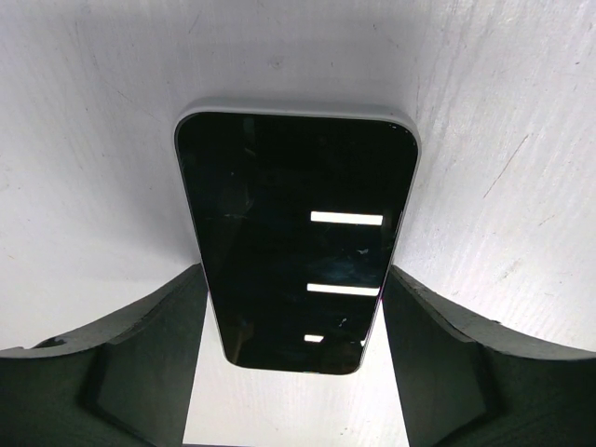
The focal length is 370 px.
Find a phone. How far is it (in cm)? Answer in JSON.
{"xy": [299, 191], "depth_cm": 11.3}
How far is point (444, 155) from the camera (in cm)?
11.1
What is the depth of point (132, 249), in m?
0.146
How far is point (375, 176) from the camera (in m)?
0.108
